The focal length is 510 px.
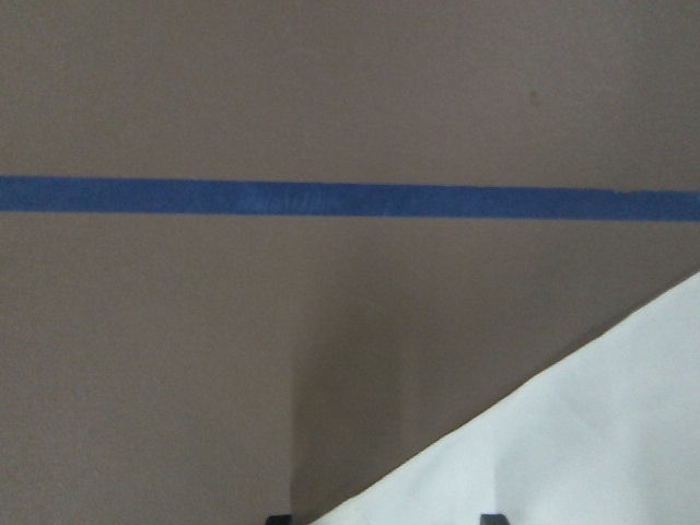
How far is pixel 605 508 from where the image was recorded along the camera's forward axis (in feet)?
0.54

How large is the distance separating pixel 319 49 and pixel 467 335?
0.321 ft

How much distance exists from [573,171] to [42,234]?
16.1 centimetres

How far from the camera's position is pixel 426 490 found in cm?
15.9

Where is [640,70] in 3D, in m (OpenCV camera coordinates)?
(0.093, -0.062, 0.162)

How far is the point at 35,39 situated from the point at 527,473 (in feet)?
0.64

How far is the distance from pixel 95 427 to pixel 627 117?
7.45 inches

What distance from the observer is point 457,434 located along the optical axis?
160mm

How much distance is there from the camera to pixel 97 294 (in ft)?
0.48

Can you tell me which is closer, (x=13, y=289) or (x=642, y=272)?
(x=13, y=289)

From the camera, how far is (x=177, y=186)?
0.15 m

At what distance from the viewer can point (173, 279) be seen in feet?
0.49

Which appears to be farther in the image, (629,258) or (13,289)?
(629,258)

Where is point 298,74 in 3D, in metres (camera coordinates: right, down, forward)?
(-0.016, -0.056, 0.150)

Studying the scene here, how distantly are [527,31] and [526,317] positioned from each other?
0.293ft

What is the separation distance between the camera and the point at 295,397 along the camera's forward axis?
15.5cm

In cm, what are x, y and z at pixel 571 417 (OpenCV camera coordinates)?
(7.1, 4.9, 16.4)

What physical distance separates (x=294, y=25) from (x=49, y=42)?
6.9 cm

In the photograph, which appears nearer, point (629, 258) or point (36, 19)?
point (36, 19)

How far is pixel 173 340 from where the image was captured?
15.0 centimetres

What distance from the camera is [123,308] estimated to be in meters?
0.15
